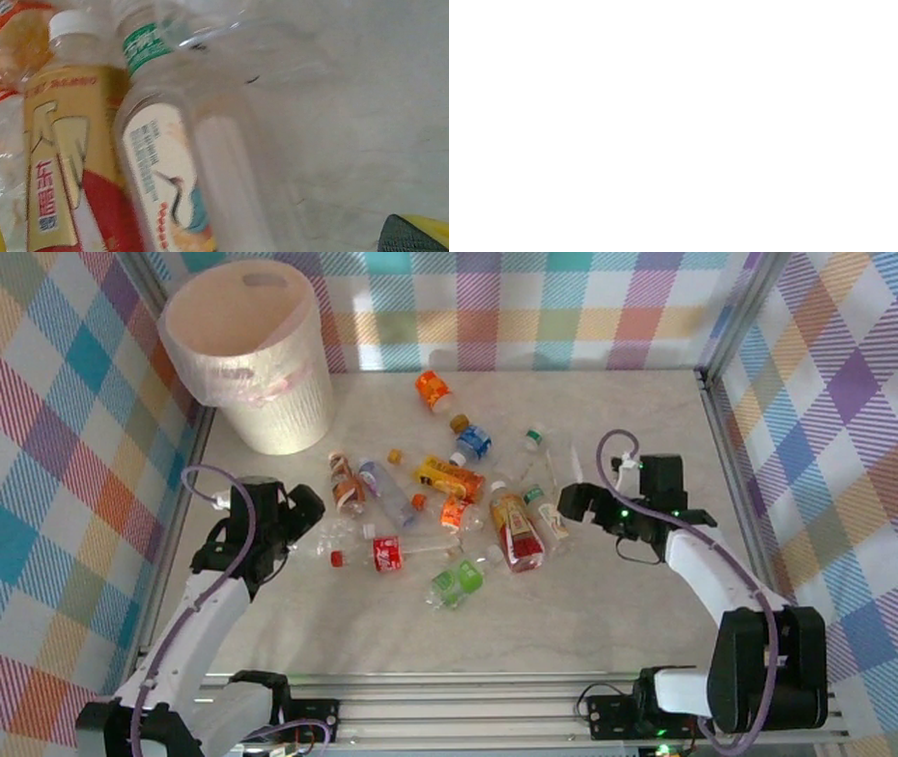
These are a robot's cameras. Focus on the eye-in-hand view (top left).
Compute the distance along the gripper's forward axis from the finger tips to the red-and-gold bottle at [70, 238]. Answer: 5.9 centimeters
Along the gripper's own up/down axis, how far is the red-and-gold bottle at [70, 238] from the gripper's pointing line? Answer: down by 6.4 centimeters
Does the end effector need a leftward or rightward shift to align with the red-and-gold bottle at [70, 238]? Answer: left
